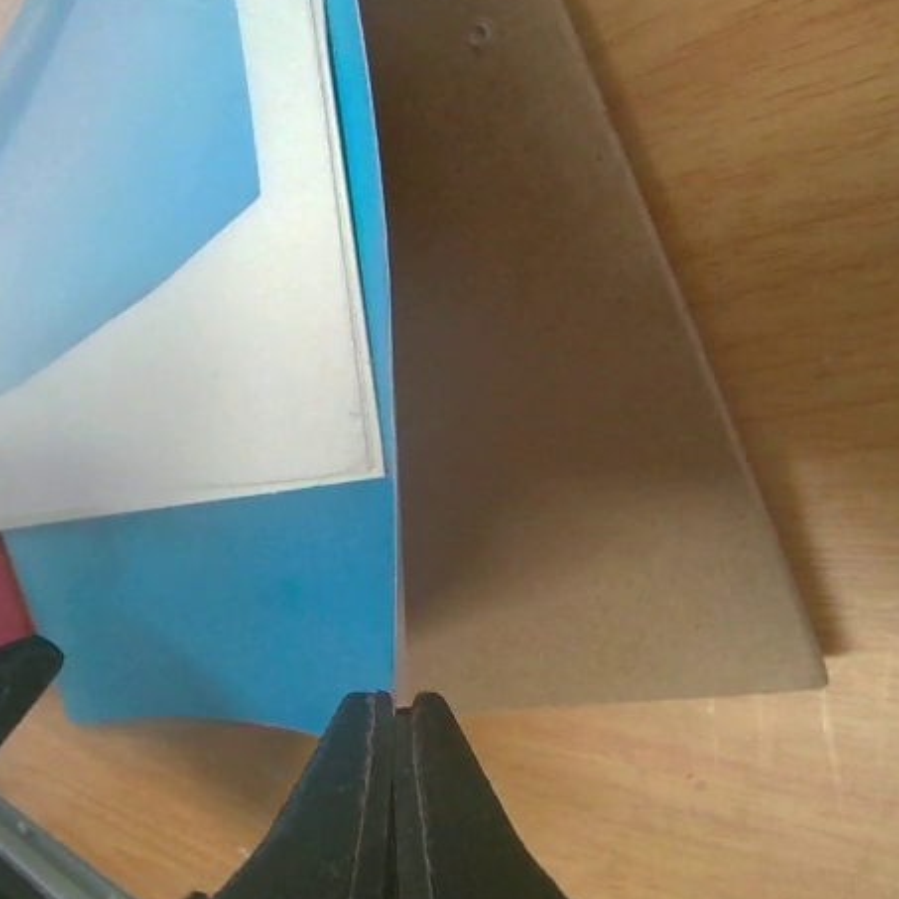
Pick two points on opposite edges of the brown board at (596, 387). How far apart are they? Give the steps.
Actual size ≈ 11.2 cm
Endpoints: (575, 30), (615, 701)
Size in pixels = sqrt((615 - 575)^2 + (701 - 30)^2) = 672 px
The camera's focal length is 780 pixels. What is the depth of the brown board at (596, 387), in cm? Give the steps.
Depth = focal length * actual size / size in pixels = 780 * 11.2 / 672 = 13.0 cm
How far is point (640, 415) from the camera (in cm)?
12.3
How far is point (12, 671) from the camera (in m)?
0.22
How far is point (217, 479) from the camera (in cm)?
21.3
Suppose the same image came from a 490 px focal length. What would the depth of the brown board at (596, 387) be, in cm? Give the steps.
Depth = focal length * actual size / size in pixels = 490 * 11.2 / 672 = 8.2 cm
